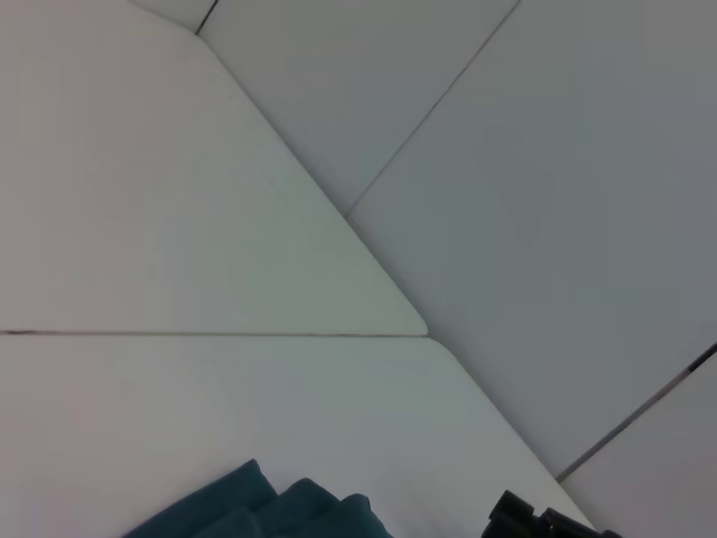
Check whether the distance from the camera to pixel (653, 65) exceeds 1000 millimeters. no
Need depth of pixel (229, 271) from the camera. 563 millimeters
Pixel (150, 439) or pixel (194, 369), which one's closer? pixel (150, 439)
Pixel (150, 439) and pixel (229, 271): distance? 211 millimeters
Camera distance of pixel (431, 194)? 786 millimeters
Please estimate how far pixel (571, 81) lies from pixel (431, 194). 189 millimeters
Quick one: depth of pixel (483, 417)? 667 millimeters
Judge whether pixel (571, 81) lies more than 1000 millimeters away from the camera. no
